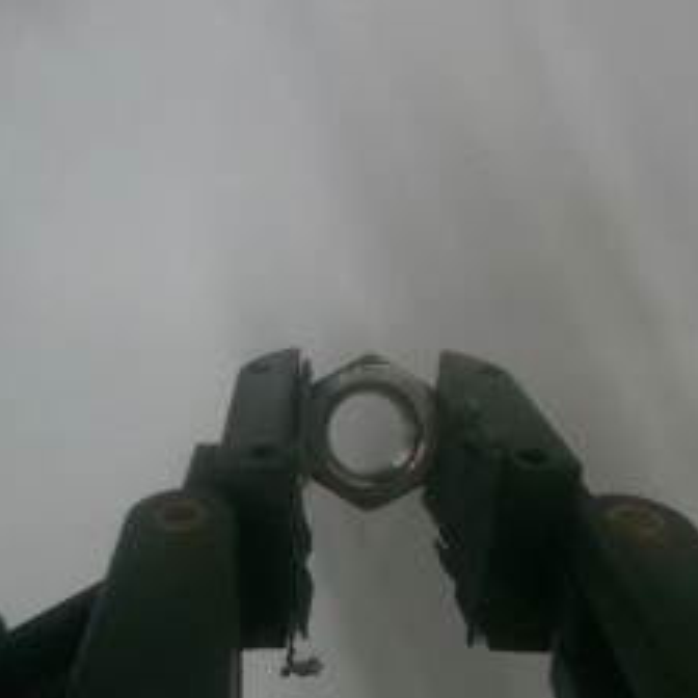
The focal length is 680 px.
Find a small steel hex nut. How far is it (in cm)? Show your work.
Pixel: (369, 490)
Opposite edges: (309, 402), (432, 463)
Span in pixels = sqrt((432 - 309)^2 + (463 - 402)^2) = 137 px
Physical span ≈ 2.1 cm
Distance from the camera = focal length * physical span / span in pixels = 680 * 2.1 / 137 = 10.4 cm
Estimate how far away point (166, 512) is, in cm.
7.4
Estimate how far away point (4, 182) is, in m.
0.155
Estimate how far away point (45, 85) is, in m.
0.157
